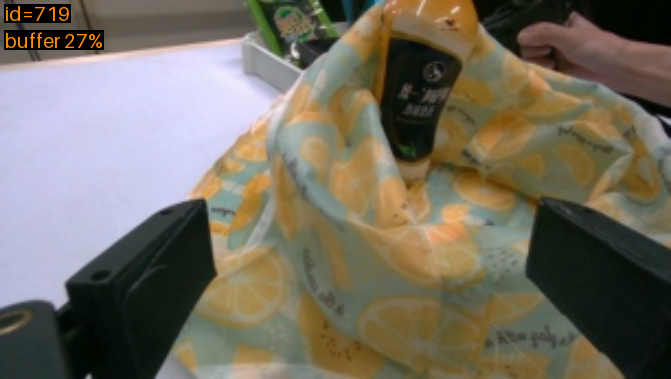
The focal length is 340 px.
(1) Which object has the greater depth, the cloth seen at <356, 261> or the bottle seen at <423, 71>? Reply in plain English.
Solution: I'd go with the bottle.
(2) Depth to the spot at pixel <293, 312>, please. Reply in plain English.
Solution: I'd estimate 0.146m.
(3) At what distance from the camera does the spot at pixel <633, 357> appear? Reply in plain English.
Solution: The depth is 0.063m.
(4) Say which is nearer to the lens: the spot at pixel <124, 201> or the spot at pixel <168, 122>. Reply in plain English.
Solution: Should be the spot at pixel <124, 201>.
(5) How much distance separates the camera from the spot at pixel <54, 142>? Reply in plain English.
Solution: Around 0.265m.
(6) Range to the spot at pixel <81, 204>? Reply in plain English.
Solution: Depth: 0.221m.
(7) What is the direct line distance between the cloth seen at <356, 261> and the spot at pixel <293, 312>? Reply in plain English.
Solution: Straight line: 0.050m.
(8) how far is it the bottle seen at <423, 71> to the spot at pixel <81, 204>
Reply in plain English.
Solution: They're about 0.230m apart.
